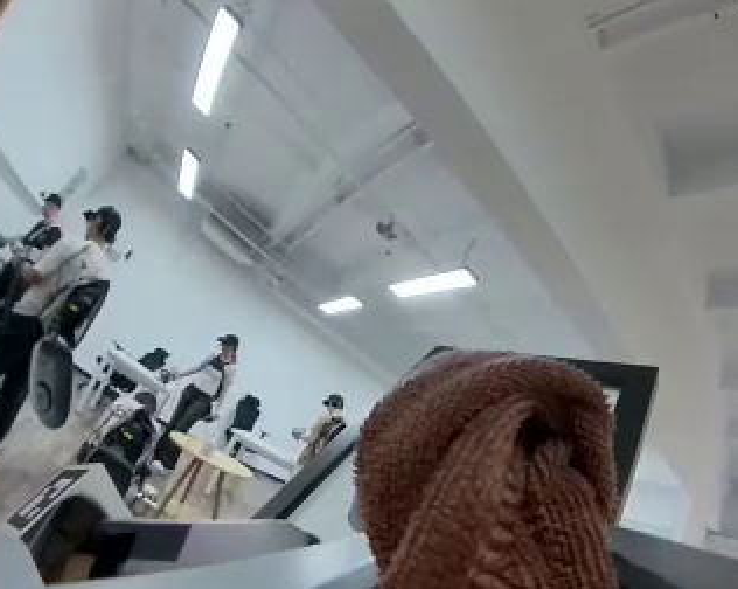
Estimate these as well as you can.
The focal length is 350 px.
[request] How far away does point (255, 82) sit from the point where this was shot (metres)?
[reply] 3.741 metres.
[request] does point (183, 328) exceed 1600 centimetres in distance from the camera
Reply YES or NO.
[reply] NO.
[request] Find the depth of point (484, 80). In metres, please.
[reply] 1.103 metres.
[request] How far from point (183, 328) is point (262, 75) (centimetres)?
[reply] 454.0 centimetres.
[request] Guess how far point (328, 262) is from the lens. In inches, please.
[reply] 261.7 inches.
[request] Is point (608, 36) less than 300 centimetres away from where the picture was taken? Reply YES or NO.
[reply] YES.
